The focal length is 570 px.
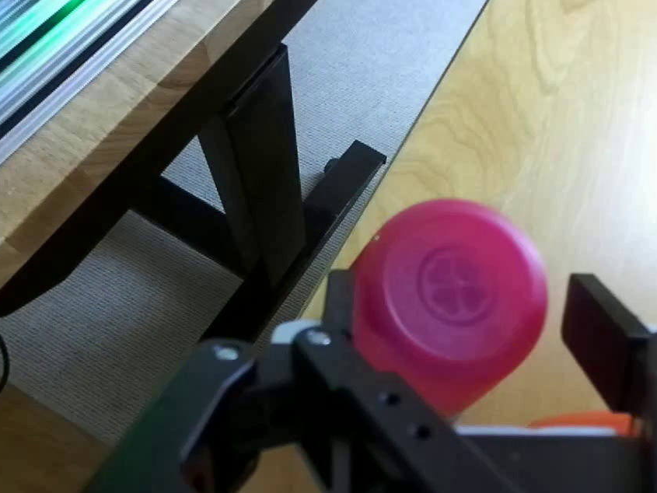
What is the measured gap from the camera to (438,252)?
0.182 meters

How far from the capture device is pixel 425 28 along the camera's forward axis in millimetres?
1377

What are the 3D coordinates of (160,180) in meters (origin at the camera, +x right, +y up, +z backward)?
(-0.313, 0.123, -1.082)

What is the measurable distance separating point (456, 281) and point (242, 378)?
9.1cm

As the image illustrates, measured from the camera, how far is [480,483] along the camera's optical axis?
73mm

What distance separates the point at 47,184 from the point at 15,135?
3.6cm

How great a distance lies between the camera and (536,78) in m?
0.346

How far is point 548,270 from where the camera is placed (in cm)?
29.5

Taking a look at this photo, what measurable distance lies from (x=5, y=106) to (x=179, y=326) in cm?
79.3

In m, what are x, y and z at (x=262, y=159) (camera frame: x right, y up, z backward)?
(-0.072, 0.096, -0.631)

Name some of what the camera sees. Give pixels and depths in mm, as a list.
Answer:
- pink cup [456,292]: 177 mm

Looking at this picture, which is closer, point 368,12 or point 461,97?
point 461,97

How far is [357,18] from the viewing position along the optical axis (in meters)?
1.396

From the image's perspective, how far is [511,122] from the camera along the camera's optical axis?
33.3 cm

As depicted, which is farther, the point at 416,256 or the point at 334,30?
the point at 334,30

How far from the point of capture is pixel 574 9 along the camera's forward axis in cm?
36.8

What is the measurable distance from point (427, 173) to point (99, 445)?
922 mm
